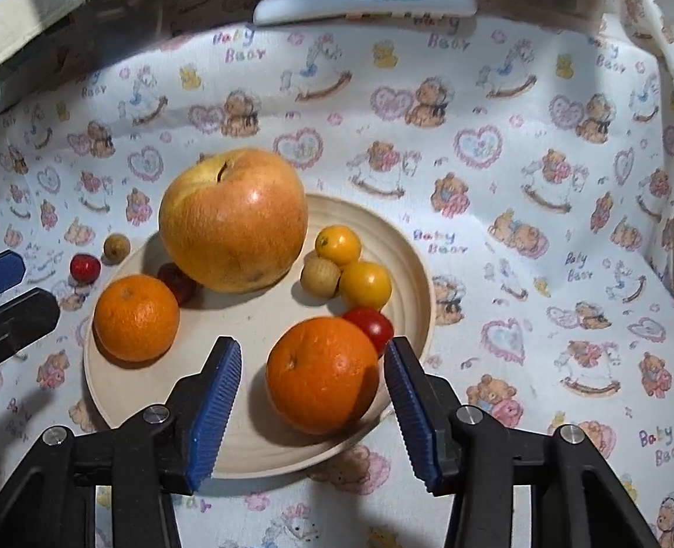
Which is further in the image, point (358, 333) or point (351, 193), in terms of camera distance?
point (351, 193)

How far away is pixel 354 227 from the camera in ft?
0.76

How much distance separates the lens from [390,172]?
25.5 cm

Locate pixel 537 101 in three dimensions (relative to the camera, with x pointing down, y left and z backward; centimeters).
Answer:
(-11.7, -14.3, -20.3)

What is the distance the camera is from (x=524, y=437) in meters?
0.07

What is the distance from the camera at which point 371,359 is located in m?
0.14

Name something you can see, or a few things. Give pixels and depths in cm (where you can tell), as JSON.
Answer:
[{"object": "red cherry tomato", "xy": [370, 326]}, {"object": "red fruit", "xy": [85, 268], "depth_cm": 22.6}, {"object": "round beige plate", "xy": [407, 255], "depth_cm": 20.2}, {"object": "large yellow-red apple", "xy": [234, 220], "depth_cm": 16.3}]

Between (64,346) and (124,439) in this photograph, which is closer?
(124,439)

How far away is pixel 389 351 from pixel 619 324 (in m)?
0.20

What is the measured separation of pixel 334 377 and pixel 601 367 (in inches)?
6.46

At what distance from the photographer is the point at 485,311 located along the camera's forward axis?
19.5 cm

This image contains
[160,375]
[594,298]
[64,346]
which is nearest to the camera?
[160,375]

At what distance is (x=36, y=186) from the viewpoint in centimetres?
27.2

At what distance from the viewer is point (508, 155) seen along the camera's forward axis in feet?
0.75

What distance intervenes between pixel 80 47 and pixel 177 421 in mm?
431

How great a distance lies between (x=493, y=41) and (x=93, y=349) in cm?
30.4

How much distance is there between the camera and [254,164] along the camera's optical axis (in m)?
0.17

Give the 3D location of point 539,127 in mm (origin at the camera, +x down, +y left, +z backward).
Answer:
(-101, -146, -211)
